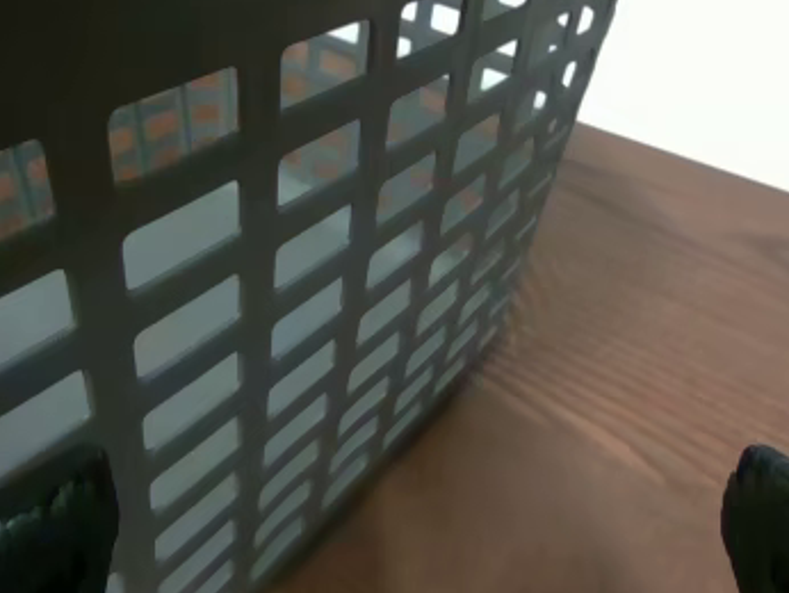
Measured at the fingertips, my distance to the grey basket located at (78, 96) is 6.5 centimeters.
